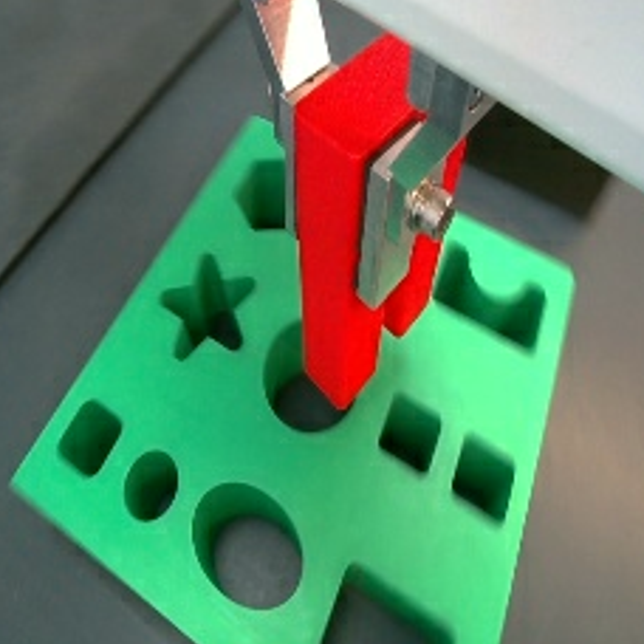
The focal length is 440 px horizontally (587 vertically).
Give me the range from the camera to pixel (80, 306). 31.4 cm
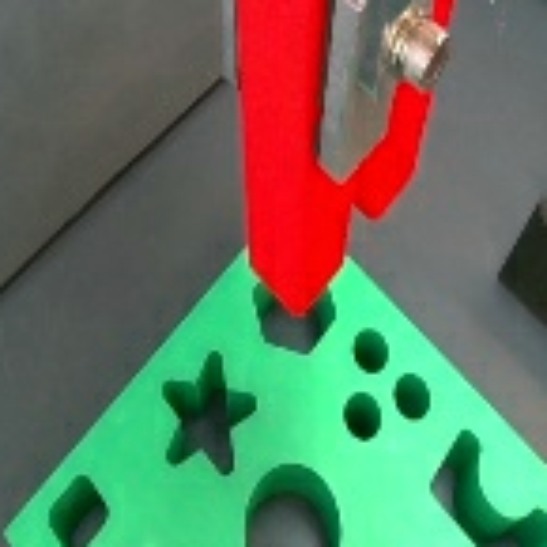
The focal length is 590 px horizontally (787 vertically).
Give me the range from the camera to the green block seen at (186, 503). 33.2 cm
